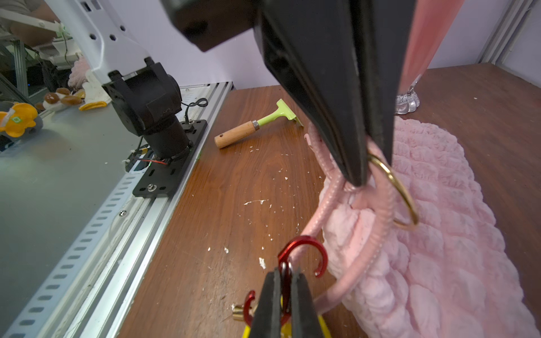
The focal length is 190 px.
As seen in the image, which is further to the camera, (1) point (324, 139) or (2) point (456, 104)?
(2) point (456, 104)

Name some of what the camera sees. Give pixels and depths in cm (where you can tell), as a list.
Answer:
- red metal clasp (302, 239): 9.5 cm
- pink rope strap (377, 234)

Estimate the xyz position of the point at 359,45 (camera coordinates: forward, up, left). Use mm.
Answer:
(67, 41, -29)

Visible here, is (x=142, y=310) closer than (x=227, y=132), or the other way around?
(x=142, y=310)

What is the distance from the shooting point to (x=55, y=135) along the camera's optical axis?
53.9 cm

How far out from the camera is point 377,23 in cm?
6.3

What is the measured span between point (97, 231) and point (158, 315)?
0.619ft

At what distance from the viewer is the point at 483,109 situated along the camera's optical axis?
0.39 m

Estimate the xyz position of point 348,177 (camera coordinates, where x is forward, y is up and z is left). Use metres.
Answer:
(0.093, -0.004, -0.035)

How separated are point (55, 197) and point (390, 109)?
1.846 feet

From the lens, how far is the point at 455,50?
52.8 cm

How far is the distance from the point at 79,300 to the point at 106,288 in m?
0.03

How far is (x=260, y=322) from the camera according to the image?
0.06 meters

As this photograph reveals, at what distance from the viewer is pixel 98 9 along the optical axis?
23.7cm

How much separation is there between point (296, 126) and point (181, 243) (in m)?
0.30

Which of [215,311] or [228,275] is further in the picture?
[228,275]

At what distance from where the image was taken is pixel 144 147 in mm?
400

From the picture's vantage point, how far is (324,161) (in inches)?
4.02
